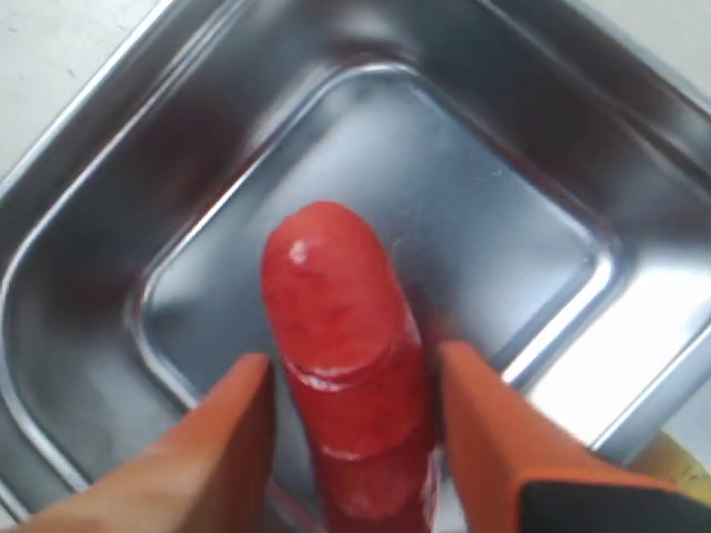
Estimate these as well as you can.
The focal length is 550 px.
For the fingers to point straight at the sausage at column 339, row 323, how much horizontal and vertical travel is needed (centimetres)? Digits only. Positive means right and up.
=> [-0.4, 2.5]
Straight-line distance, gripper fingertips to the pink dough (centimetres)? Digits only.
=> Not visible
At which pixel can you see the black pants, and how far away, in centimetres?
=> Not in view
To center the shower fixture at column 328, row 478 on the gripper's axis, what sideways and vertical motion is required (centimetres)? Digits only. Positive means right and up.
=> No shower fixture visible
